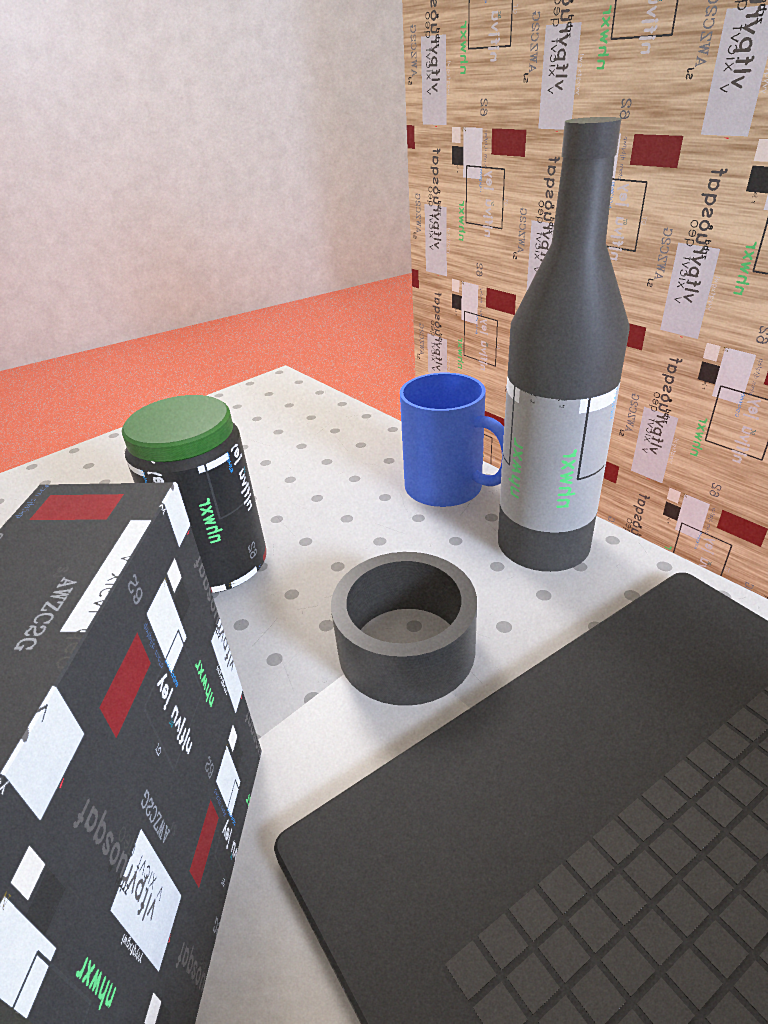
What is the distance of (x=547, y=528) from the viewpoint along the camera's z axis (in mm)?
467

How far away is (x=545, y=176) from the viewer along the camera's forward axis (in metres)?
0.71

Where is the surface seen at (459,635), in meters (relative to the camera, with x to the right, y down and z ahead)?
(0.046, 0.076, 0.382)

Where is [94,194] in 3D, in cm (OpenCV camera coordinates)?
(-126.2, -138.4, 270.7)

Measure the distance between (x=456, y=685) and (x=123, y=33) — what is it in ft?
10.20

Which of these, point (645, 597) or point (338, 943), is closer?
point (338, 943)

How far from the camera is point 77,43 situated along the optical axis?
7.990 feet

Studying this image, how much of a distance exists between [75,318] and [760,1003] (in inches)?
129.50

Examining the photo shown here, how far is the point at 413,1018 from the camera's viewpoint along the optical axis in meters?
0.26

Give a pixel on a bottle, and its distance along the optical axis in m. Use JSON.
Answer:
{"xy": [565, 367], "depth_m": 0.390}

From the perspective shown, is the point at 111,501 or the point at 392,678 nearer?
the point at 111,501

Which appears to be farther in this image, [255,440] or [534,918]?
[255,440]

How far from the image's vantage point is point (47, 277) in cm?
277.1

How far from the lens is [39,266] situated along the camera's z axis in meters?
2.73

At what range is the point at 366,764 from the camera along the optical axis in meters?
0.37

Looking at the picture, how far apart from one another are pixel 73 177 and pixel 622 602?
303.4cm

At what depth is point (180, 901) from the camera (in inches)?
10.24

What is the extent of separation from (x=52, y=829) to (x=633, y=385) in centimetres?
73.3
